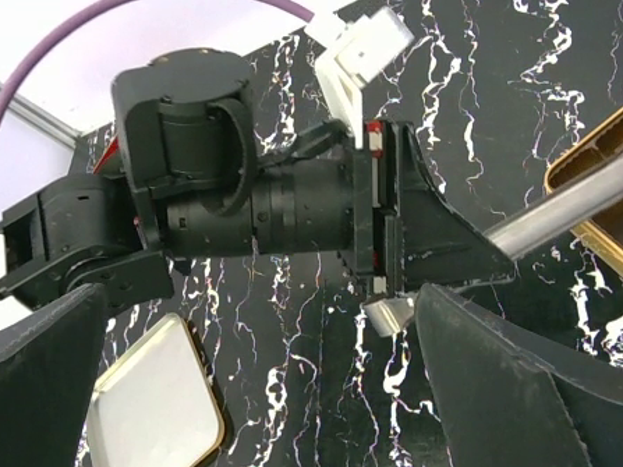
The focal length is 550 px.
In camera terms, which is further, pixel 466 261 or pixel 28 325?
pixel 466 261

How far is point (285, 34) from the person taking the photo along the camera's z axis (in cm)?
81.1

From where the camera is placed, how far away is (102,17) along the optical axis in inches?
32.53

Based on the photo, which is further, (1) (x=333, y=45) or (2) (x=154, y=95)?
(1) (x=333, y=45)

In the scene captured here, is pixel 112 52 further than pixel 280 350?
Yes

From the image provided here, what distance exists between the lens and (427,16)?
665 millimetres

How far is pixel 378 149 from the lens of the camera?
30.0 cm

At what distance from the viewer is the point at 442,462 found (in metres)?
0.442

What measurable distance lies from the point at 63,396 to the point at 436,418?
39.6 cm

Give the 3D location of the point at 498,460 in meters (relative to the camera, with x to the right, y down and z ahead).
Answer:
(0.033, 0.041, 0.101)

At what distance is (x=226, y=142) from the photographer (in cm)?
27.1

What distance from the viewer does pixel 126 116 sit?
0.810ft

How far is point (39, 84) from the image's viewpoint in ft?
3.192

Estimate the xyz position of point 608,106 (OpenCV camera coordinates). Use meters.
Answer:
(0.258, -0.111, 0.495)

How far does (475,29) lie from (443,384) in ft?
1.873

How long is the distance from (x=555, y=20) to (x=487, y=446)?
0.564 m

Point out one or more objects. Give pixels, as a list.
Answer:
- clear gold-rimmed lid [156,437]

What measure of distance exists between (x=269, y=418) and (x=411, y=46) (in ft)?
1.483
